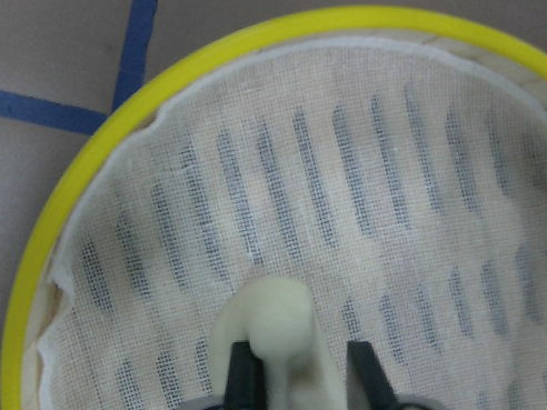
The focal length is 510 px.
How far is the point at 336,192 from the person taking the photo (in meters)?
0.200

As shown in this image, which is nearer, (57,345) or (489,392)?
(57,345)

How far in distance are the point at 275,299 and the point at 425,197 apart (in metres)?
0.078

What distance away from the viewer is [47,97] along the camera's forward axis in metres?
0.205

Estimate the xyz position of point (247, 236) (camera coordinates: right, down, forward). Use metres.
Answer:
(-0.010, 0.012, 0.196)

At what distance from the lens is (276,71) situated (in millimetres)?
179

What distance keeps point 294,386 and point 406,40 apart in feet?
0.404

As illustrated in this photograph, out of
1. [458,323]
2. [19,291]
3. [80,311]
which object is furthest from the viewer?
[458,323]

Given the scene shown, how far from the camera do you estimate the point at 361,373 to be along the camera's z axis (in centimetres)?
13.9

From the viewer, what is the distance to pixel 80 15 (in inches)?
8.02

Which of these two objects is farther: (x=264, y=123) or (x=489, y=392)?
(x=489, y=392)

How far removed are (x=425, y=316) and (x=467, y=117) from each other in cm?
8.0

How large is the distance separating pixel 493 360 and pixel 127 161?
0.540ft

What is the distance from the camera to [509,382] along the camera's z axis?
0.213 metres

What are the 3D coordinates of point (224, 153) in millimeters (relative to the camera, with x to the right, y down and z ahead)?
(-18, -19, 185)

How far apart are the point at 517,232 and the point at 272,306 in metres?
0.109

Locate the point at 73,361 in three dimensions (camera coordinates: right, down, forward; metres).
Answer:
(-0.071, 0.056, 0.183)

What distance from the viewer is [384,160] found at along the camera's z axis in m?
0.201

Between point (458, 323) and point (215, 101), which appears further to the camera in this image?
point (458, 323)

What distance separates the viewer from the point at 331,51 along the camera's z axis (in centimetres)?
18.0

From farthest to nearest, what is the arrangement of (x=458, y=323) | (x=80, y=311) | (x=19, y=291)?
(x=458, y=323) → (x=80, y=311) → (x=19, y=291)

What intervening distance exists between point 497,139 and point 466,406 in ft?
0.354

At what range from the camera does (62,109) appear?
206mm
